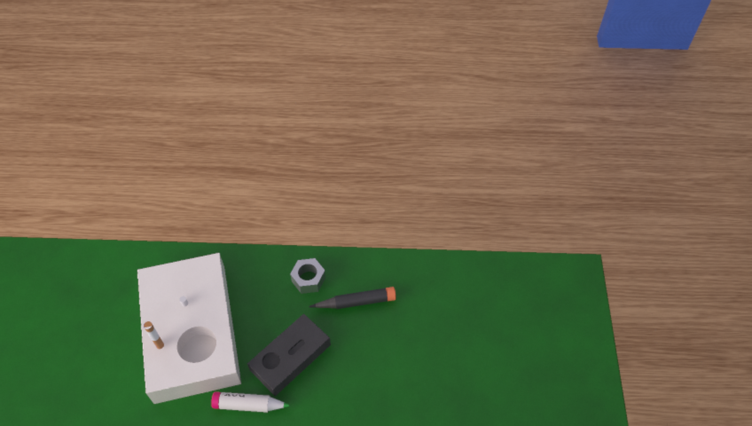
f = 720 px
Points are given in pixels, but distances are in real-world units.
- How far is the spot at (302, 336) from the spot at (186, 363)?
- Approximately 14 centimeters
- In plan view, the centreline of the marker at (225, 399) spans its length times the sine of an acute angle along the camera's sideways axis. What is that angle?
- Approximately 86 deg
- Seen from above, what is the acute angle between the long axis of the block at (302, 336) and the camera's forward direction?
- Approximately 44 deg
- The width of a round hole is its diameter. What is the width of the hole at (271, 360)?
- Approximately 2 centimeters
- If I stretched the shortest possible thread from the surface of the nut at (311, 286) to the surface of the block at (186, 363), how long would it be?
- Approximately 8 centimeters
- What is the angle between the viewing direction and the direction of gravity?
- Approximately 34 deg
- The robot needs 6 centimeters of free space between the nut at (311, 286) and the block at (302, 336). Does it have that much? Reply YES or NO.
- NO
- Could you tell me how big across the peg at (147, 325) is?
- Approximately 1 centimeter
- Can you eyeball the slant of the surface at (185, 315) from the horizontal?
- Approximately 0 deg
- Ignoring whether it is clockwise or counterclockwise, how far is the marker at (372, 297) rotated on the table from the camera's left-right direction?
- Approximately 10 deg
